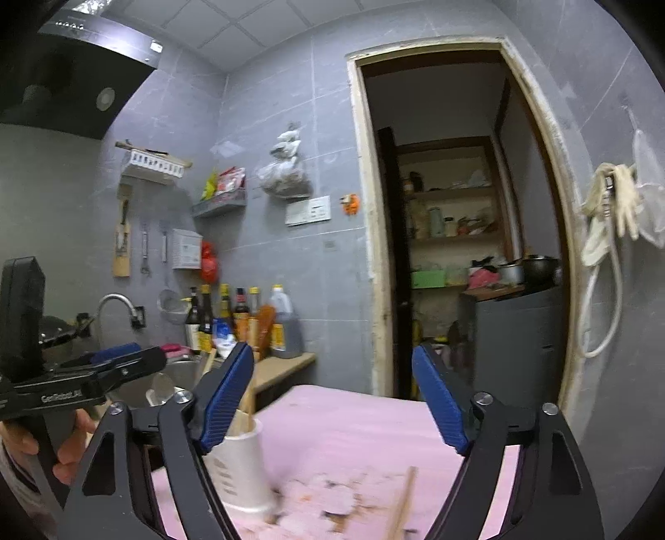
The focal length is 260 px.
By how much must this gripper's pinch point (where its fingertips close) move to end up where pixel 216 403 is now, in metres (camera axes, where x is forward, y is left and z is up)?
(-0.054, 0.040, -0.007)

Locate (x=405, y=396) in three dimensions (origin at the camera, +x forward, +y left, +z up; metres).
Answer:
(1.474, -0.484, -0.763)

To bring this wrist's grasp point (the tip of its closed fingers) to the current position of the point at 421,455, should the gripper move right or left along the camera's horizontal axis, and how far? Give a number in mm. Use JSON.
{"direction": "right", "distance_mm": 131}

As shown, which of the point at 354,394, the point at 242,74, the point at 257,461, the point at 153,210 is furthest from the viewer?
the point at 242,74

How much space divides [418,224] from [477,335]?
1.219 meters

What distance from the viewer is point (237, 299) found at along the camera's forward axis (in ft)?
3.171

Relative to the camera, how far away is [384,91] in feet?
5.105

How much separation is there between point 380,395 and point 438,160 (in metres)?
1.936

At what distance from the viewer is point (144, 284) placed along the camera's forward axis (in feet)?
2.576

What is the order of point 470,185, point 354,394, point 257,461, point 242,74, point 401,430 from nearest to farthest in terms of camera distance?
1. point 257,461
2. point 401,430
3. point 354,394
4. point 242,74
5. point 470,185

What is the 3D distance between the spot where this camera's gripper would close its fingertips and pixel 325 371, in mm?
799

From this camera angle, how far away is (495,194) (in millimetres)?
1621

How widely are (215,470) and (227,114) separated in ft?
4.849

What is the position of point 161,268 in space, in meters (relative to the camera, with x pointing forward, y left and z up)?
(0.862, 0.673, 0.036)

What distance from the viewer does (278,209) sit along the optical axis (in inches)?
37.10

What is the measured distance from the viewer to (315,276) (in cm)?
88.3

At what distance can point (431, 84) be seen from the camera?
138.7cm

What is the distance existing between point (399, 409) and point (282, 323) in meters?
0.499

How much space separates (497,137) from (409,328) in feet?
5.390

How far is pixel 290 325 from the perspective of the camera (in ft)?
2.755

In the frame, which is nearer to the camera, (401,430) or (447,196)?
(401,430)

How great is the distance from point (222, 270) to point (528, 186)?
1785 mm

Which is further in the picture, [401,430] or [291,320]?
[291,320]

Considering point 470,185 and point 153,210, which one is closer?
point 153,210

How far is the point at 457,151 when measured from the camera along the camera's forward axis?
1.768 meters

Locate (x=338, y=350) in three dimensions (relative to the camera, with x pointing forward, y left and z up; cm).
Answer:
(85.2, -3.1, -25.0)

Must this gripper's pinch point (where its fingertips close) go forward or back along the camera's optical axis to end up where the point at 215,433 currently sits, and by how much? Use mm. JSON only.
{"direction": "back", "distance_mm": 60}
